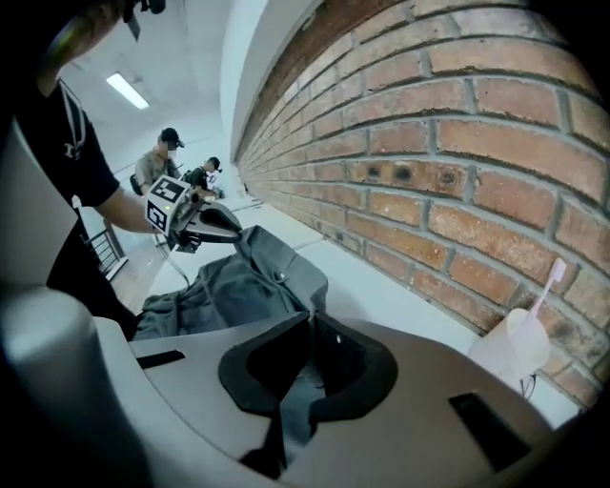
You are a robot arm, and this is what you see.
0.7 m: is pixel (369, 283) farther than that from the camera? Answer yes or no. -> no
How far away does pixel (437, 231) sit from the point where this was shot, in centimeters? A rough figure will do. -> 18 cm
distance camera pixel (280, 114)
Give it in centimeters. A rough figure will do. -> 46 cm
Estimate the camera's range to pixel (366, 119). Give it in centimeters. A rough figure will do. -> 21 cm
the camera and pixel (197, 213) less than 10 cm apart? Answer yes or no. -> no
